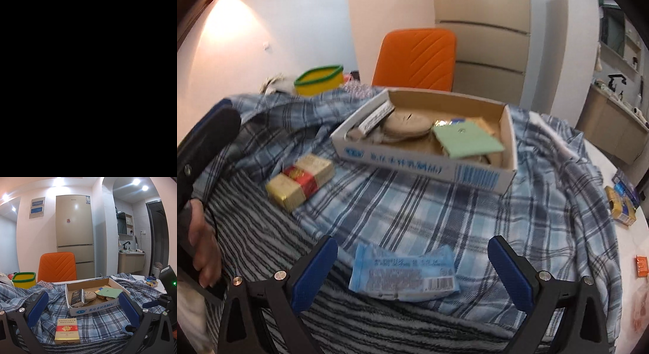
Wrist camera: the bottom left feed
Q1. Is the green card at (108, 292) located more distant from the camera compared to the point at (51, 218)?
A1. No.

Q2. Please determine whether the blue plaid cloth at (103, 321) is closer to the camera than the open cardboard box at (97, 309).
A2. Yes.

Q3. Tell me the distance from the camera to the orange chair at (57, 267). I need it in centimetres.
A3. Approx. 68.9 cm.

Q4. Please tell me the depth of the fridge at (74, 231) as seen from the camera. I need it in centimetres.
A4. Approx. 105.8 cm.

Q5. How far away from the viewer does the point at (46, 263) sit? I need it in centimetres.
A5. Approx. 68.7 cm.

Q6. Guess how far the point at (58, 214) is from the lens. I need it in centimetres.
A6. Approx. 93.6 cm.

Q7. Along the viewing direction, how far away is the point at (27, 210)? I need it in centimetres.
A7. Approx. 110.6 cm.

